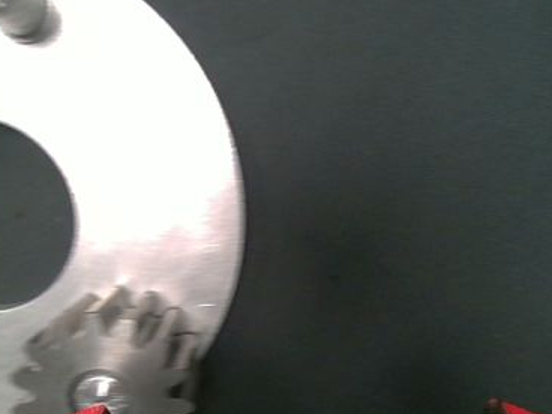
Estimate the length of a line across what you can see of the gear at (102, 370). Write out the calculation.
Actual size ≈ 4.1 cm
Opposite edges: (34, 339), (190, 412)
Apparent size = sqrt((190 - 34)^2 + (412 - 339)^2) = 172 px
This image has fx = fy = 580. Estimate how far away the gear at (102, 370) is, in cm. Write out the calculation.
Depth = focal length * actual size / apparent size = 580 * 4.1 / 172 = 13.8 cm
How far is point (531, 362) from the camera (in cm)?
16.2
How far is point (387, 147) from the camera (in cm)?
15.0
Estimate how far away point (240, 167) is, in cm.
15.0
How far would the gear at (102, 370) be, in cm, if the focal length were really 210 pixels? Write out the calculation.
Depth = focal length * actual size / apparent size = 210 * 4.1 / 172 = 5.0 cm
